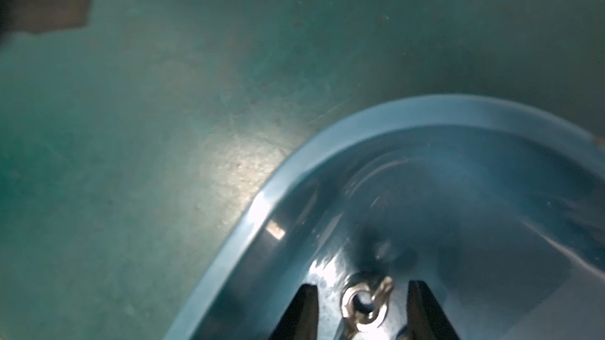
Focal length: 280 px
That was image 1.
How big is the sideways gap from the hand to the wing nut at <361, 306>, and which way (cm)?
0.3 centimetres to the right
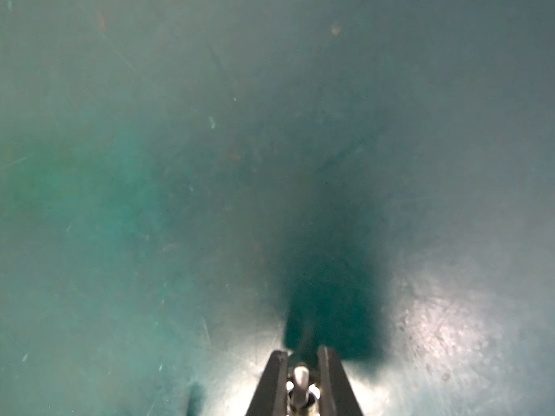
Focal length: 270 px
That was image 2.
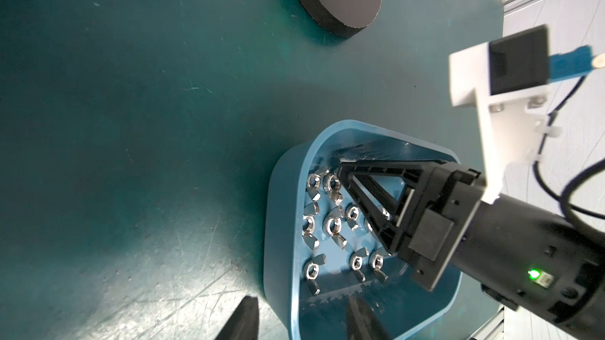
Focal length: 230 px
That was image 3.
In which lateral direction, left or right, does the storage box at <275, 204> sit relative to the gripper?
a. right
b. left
b
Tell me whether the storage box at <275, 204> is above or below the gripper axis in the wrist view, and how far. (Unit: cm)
0.4 centimetres up
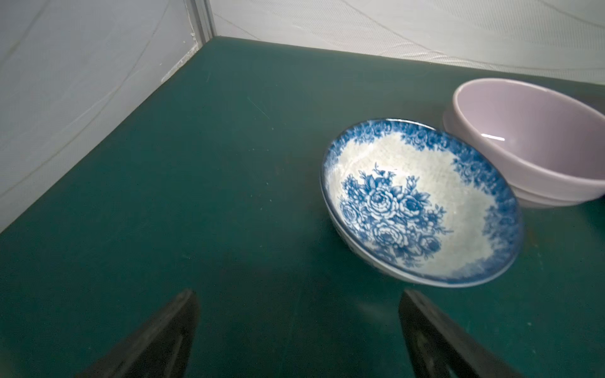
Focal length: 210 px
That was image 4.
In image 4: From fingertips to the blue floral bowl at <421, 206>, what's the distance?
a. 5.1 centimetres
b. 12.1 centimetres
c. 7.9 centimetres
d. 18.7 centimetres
b
